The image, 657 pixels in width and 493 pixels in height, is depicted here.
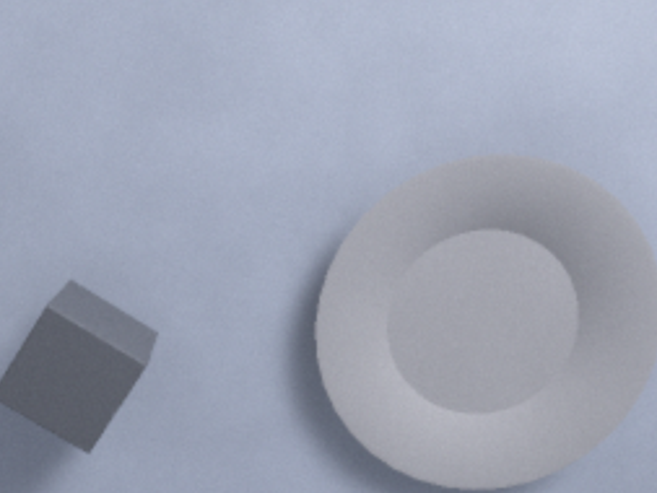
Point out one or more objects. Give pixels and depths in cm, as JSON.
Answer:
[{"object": "plate", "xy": [489, 323], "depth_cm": 39.1}, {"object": "cube", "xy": [76, 367], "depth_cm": 32.1}]

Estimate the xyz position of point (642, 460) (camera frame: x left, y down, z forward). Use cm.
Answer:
(-16.2, 11.3, 41.9)

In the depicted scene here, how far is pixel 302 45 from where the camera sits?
0.360m

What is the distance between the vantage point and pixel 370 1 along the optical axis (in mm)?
360

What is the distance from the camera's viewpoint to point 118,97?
352 mm

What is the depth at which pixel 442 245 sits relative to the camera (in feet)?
1.249

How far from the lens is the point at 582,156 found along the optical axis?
1.267 feet

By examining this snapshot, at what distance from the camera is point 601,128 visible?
0.385m

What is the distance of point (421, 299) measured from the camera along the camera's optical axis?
384mm

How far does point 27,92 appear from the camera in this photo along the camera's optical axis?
34.6 cm
